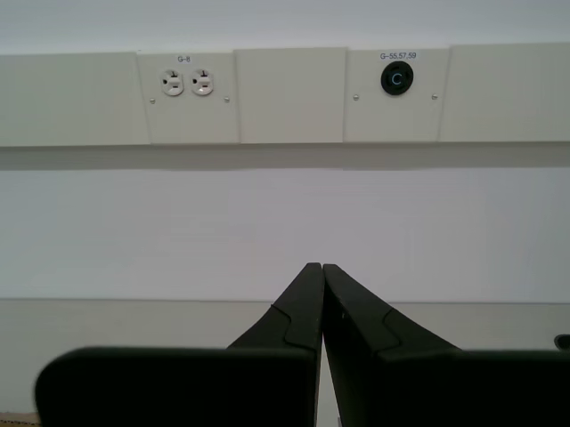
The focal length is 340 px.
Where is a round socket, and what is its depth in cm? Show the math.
Position in the image: (396, 79)
Endpoints: (397, 61), (397, 95)
Apparent span = 95 - 61 = 34 px
True span ≈ 4.2 cm
Depth = focal length × true span / apparent span = 340 × 4.2 / 34 = 42.0 cm
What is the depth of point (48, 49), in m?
0.497
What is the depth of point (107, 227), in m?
0.627
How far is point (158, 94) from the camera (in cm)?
48.0
